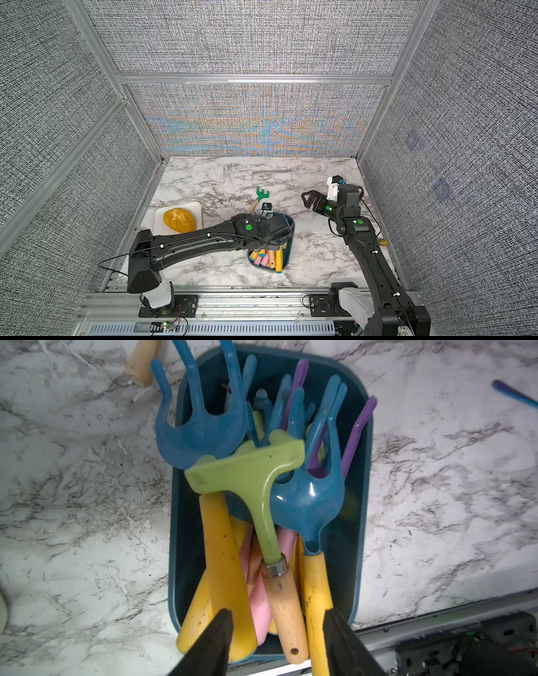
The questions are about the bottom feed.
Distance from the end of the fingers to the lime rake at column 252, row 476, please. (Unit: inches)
The Euclidean distance from the gripper fingertips to the lime rake at column 252, row 476 is 2.9 in.
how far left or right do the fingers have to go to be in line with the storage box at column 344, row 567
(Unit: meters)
The arm's lateral step to align the jaws with the storage box at column 344, row 567 is 0.066 m right.
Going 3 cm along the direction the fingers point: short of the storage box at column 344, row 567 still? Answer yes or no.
yes
